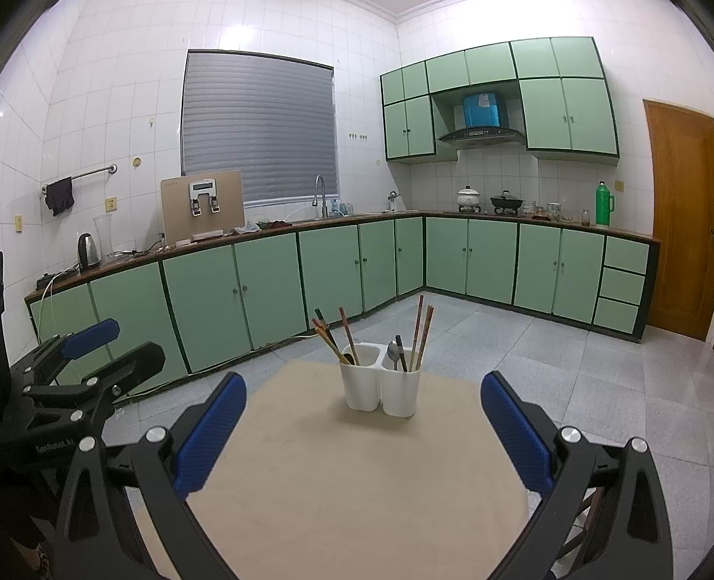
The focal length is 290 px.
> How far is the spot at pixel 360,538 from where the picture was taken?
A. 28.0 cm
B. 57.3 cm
A
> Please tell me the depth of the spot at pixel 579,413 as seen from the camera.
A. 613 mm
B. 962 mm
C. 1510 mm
B
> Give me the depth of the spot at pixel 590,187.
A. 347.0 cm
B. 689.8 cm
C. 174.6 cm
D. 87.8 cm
C
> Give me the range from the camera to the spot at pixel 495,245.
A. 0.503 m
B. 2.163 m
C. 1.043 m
B
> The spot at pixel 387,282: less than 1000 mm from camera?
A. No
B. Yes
A
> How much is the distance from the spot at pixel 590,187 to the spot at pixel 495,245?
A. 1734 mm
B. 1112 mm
B
